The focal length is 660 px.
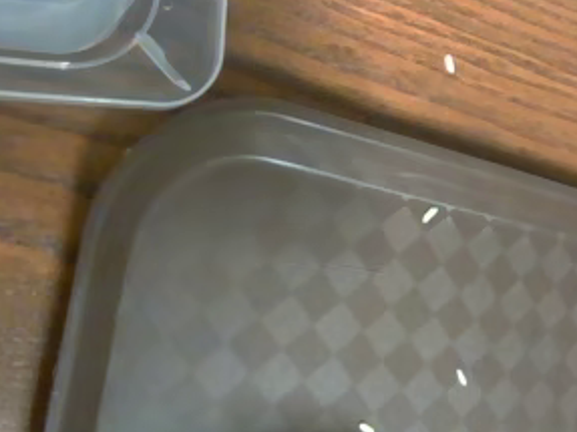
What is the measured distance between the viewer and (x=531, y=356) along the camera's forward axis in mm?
234

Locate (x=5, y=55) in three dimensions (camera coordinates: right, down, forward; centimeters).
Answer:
(-7.0, -4.0, 17.9)

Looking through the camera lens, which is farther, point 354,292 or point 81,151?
point 354,292

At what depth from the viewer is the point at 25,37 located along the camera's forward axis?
17.9 centimetres

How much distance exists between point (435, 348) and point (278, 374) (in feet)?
0.185

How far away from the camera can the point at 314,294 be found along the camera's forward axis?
0.674ft

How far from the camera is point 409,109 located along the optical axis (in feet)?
0.732

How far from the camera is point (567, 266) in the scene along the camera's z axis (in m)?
0.240

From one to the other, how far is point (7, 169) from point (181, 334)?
0.206 ft

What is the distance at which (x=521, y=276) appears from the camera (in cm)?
23.2

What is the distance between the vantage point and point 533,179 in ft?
0.755

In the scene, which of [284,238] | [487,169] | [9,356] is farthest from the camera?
[487,169]

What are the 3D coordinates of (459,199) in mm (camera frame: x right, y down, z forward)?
(60, -6, 223)

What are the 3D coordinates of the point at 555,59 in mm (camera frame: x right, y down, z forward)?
(105, -62, 247)

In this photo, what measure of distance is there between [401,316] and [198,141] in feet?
0.283

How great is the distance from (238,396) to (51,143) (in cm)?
8.8

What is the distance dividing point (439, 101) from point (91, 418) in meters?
0.149

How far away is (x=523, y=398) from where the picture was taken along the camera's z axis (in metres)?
0.232

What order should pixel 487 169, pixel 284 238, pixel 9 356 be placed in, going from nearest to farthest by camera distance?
pixel 9 356 → pixel 284 238 → pixel 487 169

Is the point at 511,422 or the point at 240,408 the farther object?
the point at 511,422

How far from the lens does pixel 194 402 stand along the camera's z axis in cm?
19.2

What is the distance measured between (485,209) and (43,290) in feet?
0.469
